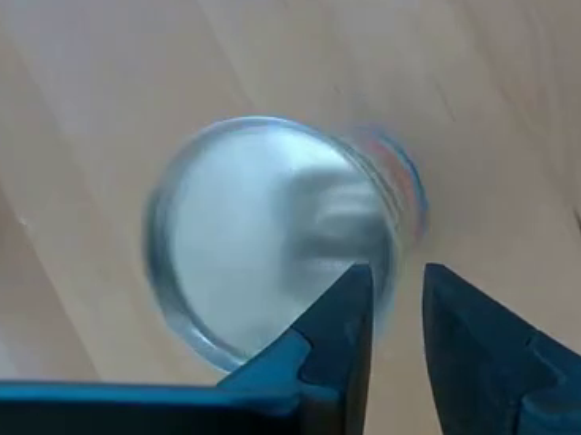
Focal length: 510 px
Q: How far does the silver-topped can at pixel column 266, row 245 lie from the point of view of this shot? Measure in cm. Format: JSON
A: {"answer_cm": 13.9}
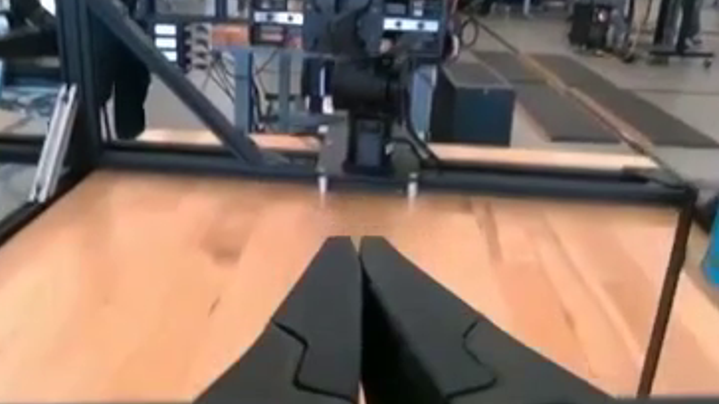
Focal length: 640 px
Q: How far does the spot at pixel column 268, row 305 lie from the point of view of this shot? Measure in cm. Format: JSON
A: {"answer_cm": 53.5}
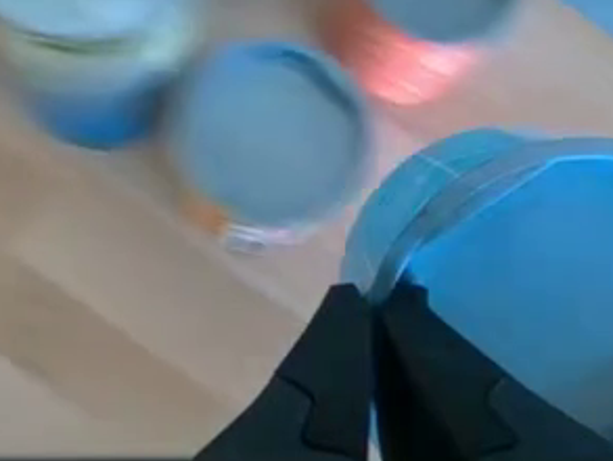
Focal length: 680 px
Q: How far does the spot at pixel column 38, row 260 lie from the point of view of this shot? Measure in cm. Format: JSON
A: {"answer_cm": 39.0}
